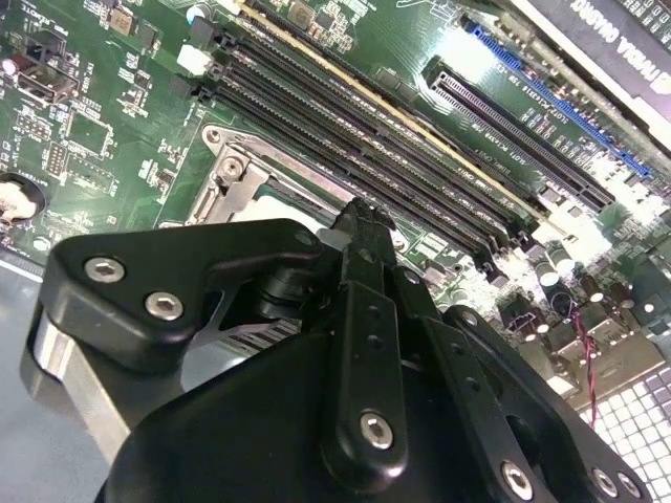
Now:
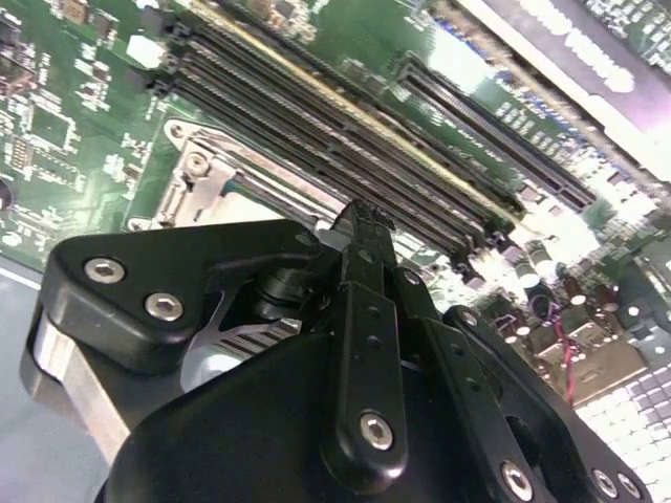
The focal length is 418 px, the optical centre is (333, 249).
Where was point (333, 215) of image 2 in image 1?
hidden
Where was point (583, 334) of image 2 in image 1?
[601, 331]
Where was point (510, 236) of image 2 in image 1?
[533, 235]
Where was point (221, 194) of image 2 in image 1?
[254, 197]
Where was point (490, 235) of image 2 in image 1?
[514, 234]
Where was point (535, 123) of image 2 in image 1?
[557, 127]
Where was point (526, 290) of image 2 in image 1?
[546, 289]
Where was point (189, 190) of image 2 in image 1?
[222, 194]
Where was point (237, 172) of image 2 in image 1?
[270, 176]
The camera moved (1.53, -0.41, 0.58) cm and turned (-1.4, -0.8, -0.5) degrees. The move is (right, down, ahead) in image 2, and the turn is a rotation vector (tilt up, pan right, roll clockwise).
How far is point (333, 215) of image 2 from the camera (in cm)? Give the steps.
In image 1: hidden, so can't triangulate
Estimated depth: about 17.8 cm
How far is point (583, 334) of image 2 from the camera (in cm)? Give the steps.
In image 1: (601, 331)
Lens distortion: small
With the camera's turn undone = (601, 331) rotated by (1.4, 0.8, 0.5) degrees = (607, 324)
Parallax in x = 607 - 583 = 24 px
Pixels from centre = 607 - 333 = 274 px
Depth = (focal length * move right - pixels from centre * move ahead) / parallax = (418 * 1.53 - 274 * 0.58) / 24 = (639.54 - 158.92) / 24 = 480.62 / 24 = 20.0 cm
